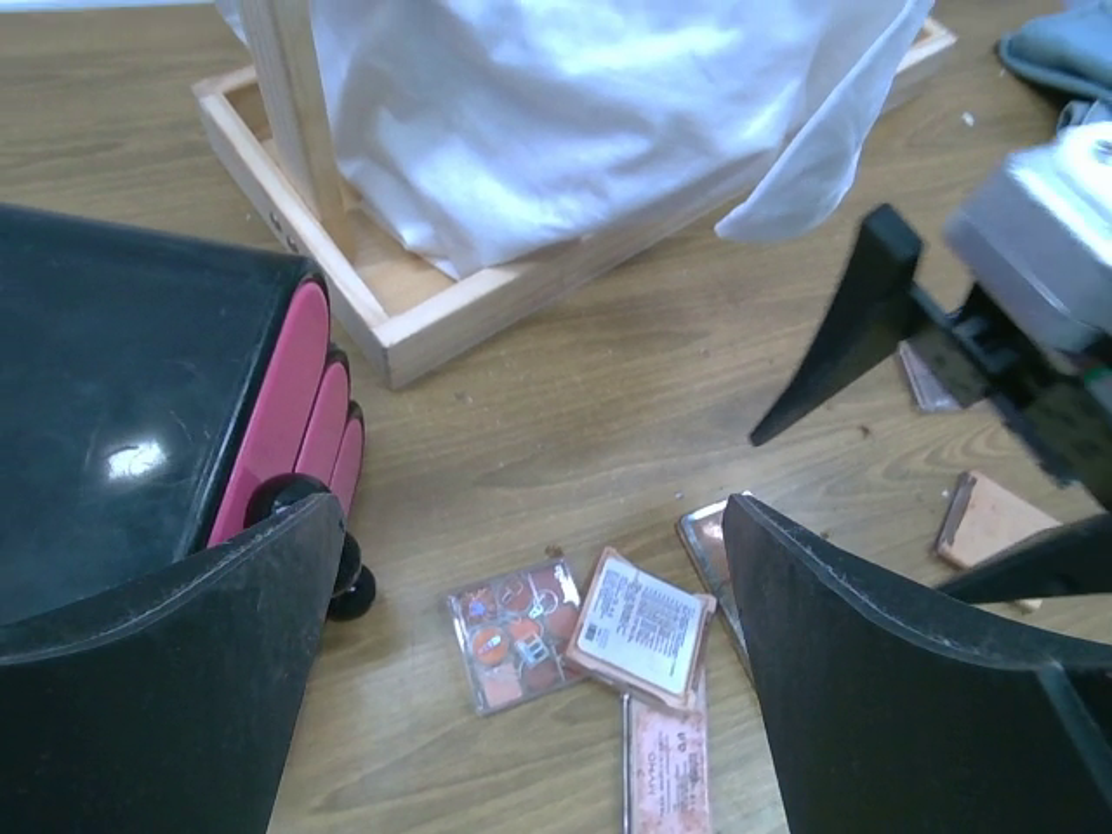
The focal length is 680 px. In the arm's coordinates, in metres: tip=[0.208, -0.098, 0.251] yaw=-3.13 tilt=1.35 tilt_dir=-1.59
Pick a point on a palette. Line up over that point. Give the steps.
Palette: pixel (515, 617)
Going straight down, the gripper lands at: (488, 664)
Gap right in the image ~ 0.012 m
Gap up in the image ~ 0.025 m
Image right, in the arm's axes = (cos(yaw), sin(yaw)) = (cos(-3.13), sin(-3.13)) = (-1.000, -0.012)
Image up, in the arm's axes = (-sin(yaw), cos(yaw)) = (0.012, -1.000)
Move = gap right * image right + gap up * image up = 0.012 * (-1.000, -0.012) + 0.025 * (0.012, -1.000) = (-0.012, -0.025) m
Goal = tip + move = (0.208, -0.098) + (-0.012, -0.025) = (0.196, -0.123) m
Length of the move = sqrt((-0.012)**2 + (-0.025)**2) = 0.028 m
Lined up to begin with (within 0.02 m)? 0.028 >= 0.02, so no
